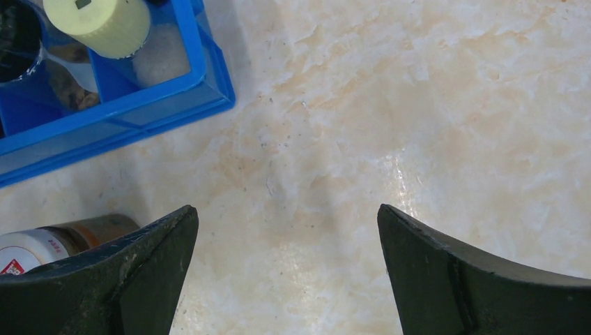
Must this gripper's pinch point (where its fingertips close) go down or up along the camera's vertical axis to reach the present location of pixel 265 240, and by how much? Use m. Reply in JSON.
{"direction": "down", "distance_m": 0.043}

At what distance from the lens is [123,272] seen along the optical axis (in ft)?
0.273

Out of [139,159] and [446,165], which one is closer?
[446,165]

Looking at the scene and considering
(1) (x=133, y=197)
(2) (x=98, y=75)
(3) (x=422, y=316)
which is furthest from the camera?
(1) (x=133, y=197)

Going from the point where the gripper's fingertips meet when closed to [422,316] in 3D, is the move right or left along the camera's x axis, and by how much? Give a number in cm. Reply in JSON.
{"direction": "right", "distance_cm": 4.6}

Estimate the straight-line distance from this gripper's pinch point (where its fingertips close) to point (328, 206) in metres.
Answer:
0.122

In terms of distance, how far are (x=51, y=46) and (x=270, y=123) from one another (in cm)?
16.9

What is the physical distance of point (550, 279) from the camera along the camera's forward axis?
63 millimetres

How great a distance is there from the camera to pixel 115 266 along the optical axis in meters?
0.079

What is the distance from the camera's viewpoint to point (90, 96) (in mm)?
260

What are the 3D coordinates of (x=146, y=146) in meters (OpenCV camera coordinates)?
(-0.142, -0.022, 0.286)

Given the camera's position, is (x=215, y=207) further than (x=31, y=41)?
Yes

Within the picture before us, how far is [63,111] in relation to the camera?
287mm

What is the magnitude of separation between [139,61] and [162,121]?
5.8cm

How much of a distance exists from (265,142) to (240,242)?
9.3 centimetres

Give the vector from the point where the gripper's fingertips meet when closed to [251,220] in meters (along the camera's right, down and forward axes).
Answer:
(-0.036, 0.026, 0.124)

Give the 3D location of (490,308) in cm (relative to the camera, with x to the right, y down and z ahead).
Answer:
(4.3, 3.0, 6.5)

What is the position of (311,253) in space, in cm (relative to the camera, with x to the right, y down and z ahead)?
(1.4, 7.4, 26.7)

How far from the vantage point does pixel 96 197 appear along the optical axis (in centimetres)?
29.0

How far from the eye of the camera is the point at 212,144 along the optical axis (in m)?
0.279

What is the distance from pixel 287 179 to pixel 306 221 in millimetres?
41

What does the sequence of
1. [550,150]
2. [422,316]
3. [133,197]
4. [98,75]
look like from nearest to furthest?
[422,316], [98,75], [550,150], [133,197]

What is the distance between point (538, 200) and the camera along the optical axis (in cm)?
24.7

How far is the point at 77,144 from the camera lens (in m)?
0.247

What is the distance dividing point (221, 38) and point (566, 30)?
0.296 metres

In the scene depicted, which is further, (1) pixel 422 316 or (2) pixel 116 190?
(2) pixel 116 190

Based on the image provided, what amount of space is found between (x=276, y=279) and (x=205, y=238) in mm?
75
